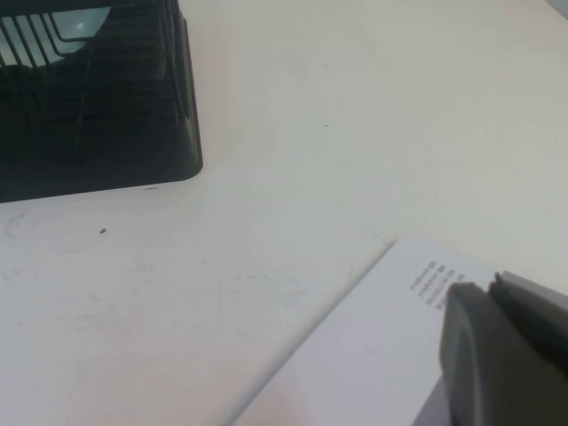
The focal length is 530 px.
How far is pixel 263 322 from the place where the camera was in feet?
0.905

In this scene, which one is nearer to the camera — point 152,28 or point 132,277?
point 132,277

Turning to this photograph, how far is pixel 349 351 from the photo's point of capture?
25.7 cm

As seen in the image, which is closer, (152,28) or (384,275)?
(384,275)

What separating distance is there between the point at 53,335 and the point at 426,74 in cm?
35.9

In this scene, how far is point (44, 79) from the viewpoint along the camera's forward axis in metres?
0.362

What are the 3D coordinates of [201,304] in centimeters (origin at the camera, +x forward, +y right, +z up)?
(28.6, -4.0, -4.6)

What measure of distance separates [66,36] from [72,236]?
0.151m

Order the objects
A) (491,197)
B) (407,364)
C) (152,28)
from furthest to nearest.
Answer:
1. (152,28)
2. (491,197)
3. (407,364)

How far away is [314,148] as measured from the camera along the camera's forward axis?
0.394 meters

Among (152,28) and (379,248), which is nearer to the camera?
(379,248)

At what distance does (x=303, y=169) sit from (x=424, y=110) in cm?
12.2

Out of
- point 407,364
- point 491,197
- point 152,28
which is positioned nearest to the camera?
point 407,364

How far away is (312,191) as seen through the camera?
1.177 feet

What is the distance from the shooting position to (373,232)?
0.328 m

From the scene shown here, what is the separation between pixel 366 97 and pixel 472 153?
4.08 inches

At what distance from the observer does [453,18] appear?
53.7 cm

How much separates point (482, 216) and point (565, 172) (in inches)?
3.02

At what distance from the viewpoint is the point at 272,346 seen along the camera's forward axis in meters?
0.264

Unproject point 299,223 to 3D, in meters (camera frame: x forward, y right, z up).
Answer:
(0.335, 0.014, -0.003)

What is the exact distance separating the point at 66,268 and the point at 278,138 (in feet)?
0.586

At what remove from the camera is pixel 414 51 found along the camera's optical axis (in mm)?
493

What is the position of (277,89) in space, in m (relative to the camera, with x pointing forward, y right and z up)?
(0.456, 0.000, 0.110)
